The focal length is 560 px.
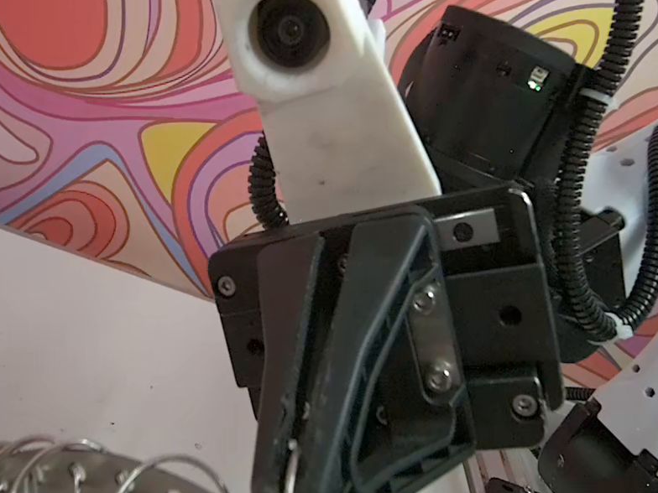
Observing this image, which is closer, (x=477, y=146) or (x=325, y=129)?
(x=325, y=129)

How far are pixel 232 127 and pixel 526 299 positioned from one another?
0.544 metres

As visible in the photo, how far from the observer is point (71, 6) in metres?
0.616

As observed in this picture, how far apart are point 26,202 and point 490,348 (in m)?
0.706

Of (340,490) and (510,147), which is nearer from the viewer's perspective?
(340,490)

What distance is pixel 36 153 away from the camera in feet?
2.250

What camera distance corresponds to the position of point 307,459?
104 millimetres

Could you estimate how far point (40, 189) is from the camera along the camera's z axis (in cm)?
70.4

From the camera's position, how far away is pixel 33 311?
542mm

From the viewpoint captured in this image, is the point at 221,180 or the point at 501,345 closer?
the point at 501,345

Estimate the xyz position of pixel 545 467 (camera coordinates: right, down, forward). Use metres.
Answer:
(0.154, 0.148, 0.440)

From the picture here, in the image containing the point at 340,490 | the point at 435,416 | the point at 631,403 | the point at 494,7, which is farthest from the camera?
the point at 494,7

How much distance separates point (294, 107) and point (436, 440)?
0.091m

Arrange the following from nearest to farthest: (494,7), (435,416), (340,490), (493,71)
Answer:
(340,490) < (435,416) < (493,71) < (494,7)

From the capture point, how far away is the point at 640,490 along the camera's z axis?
39.5 centimetres

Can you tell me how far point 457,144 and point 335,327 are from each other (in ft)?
0.395

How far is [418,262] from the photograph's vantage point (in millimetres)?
152

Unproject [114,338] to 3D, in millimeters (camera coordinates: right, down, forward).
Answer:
(-214, 83, 550)

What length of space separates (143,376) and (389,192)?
1.377 feet

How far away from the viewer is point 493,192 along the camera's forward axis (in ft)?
0.551

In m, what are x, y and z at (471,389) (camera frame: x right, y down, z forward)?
(0.040, 0.037, 0.170)

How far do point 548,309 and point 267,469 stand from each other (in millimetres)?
100

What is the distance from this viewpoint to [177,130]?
2.189 ft
